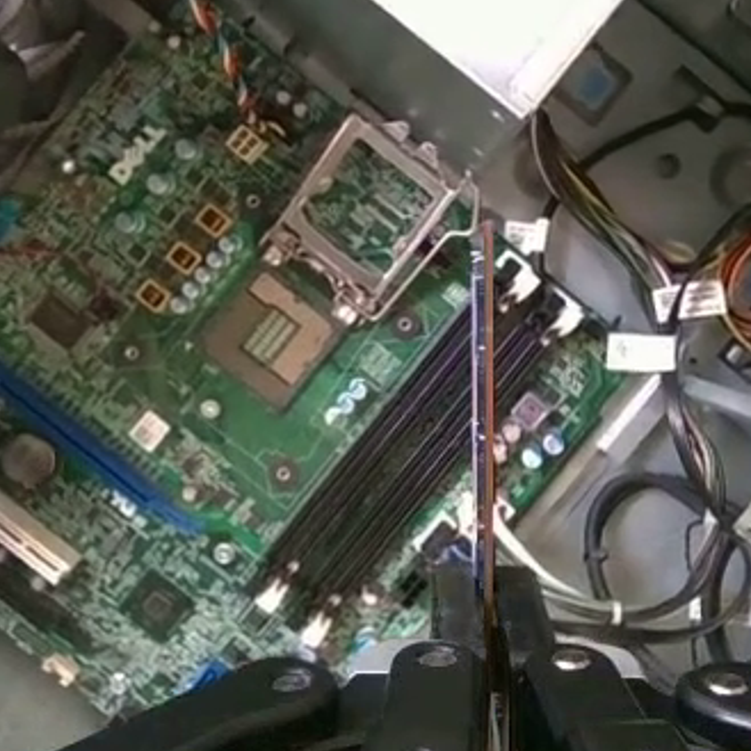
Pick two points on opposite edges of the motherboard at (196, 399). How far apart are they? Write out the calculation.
Actual size ~ 24.7 cm
Opposite edges: (16, 642), (396, 131)
Size in the image = sqrt((396 - 16)**2 + (642 - 131)**2) = 637 px
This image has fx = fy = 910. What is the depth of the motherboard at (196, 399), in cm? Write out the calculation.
Depth = focal length * actual size / size in the image = 910 * 24.7 / 637 = 35.3 cm
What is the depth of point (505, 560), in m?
0.320
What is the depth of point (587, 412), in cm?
35.1
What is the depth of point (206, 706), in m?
0.100
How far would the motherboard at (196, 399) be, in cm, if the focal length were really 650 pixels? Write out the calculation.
Depth = focal length * actual size / size in the image = 650 * 24.7 / 637 = 25.2 cm
